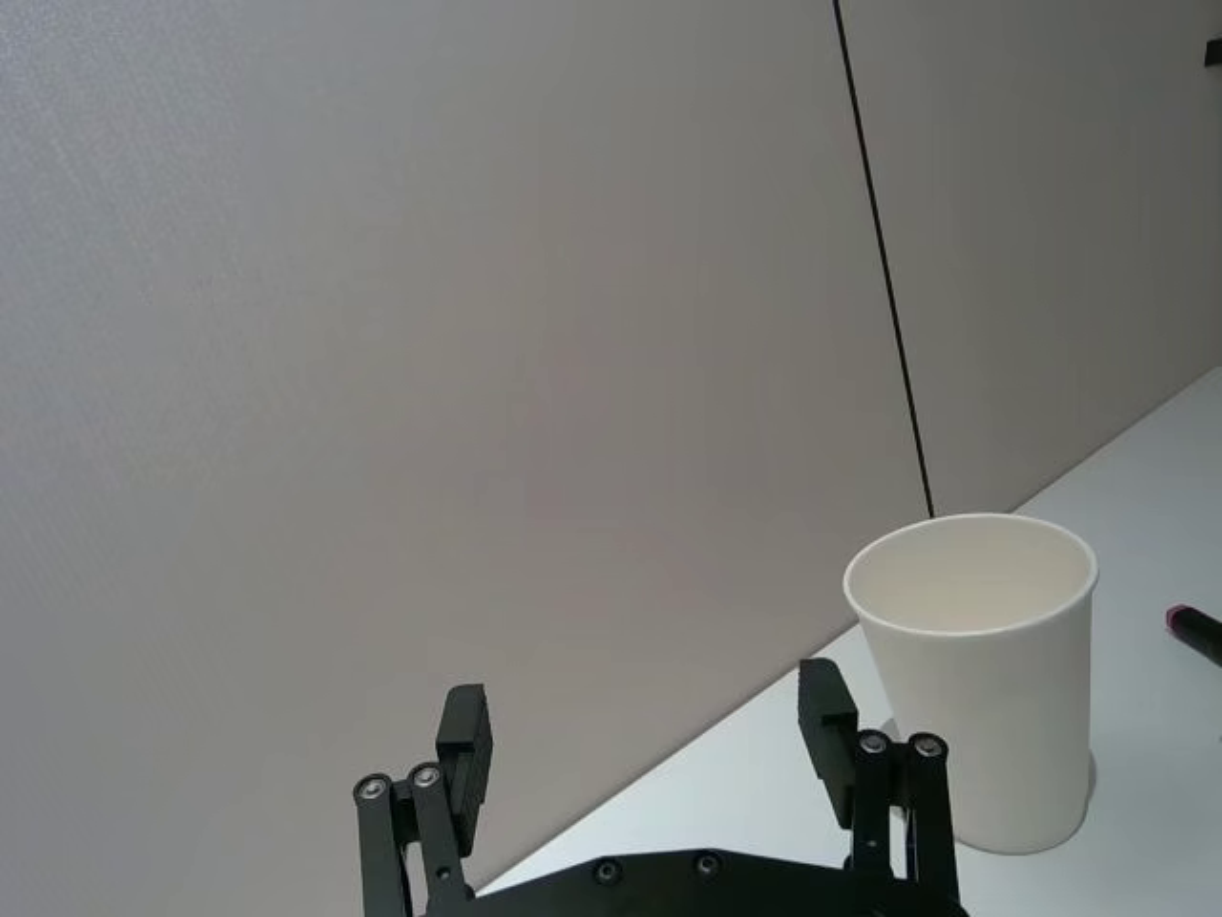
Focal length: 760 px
Please check if the cup's width goes beyond 3 cm.

Yes.

Range to the cup? Tell me briefly.

About 26.4 cm from the camera.

